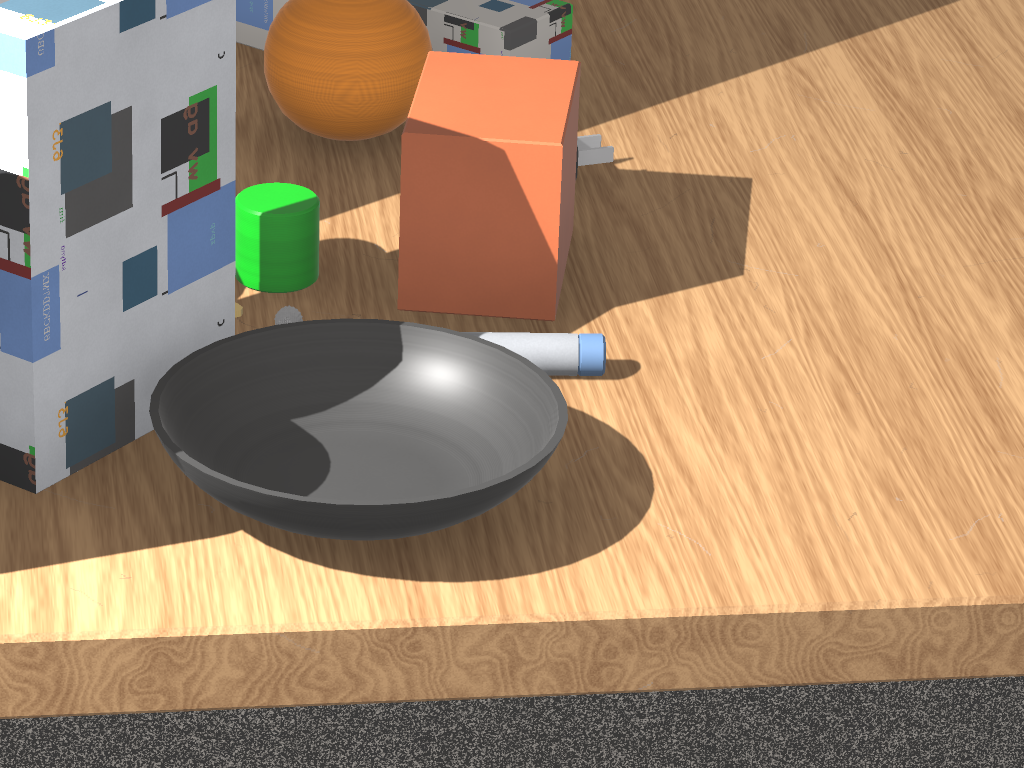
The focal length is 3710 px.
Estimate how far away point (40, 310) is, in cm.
118.5
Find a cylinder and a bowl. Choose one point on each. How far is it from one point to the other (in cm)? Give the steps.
Cylinder: pixel (277, 237), depth ≈ 134.8 cm
Bowl: pixel (358, 425), depth ≈ 125.3 cm
Gap in the image plane ≈ 7.5 cm
Depth gap = 134.8 − 125.3 = 9.5 cm
Straight-line distance = √(gap in the image plane² + depth gap²) = √(7.5² + 9.5²) = 12.1 cm
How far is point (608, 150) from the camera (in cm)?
145.8
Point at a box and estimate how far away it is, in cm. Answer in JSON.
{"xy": [488, 186], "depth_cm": 132.4}
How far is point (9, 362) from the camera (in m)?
1.195
